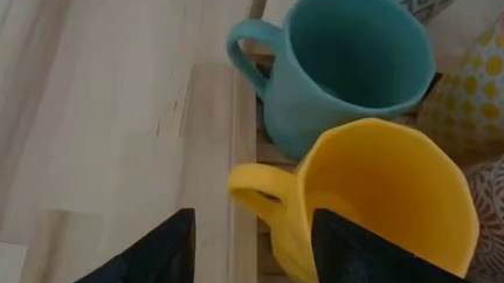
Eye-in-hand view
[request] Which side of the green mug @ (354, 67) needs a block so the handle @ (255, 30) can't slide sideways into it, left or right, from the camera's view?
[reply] Left.
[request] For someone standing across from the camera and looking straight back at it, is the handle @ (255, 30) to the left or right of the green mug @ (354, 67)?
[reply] Right.
